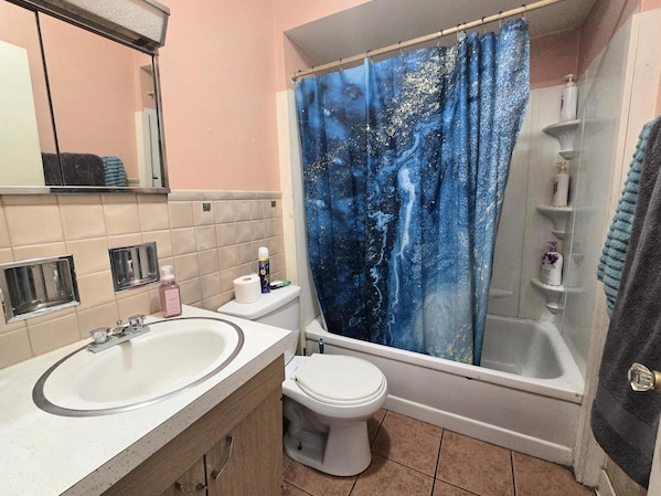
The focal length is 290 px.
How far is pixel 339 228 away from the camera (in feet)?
5.33

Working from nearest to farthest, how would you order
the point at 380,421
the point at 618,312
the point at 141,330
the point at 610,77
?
the point at 618,312, the point at 141,330, the point at 610,77, the point at 380,421

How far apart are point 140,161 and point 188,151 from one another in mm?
201

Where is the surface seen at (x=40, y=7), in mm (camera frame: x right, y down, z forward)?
(-757, -628, 766)

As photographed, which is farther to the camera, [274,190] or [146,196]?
[274,190]

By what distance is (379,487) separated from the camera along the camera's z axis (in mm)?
1213

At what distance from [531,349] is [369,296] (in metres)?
1.10

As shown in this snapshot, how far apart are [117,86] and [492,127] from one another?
139cm

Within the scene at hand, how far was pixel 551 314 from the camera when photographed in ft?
6.03

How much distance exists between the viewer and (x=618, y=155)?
1.01 meters

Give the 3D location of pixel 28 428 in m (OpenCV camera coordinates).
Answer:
(-0.54, 0.32, 0.54)

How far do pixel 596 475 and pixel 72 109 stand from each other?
2251 millimetres

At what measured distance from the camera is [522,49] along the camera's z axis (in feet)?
3.72

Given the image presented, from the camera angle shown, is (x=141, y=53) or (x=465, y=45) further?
(x=465, y=45)

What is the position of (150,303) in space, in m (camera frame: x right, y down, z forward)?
(-0.64, 0.20, 1.06)

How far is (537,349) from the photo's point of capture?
1742 millimetres

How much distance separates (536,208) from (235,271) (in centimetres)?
181

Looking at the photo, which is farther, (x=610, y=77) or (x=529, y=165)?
(x=529, y=165)

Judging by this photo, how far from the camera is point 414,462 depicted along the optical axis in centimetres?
131

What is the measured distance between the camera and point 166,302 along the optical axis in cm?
102

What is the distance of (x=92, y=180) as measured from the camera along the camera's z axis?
88cm

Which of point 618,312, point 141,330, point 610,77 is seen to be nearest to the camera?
point 618,312

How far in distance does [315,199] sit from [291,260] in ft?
1.25
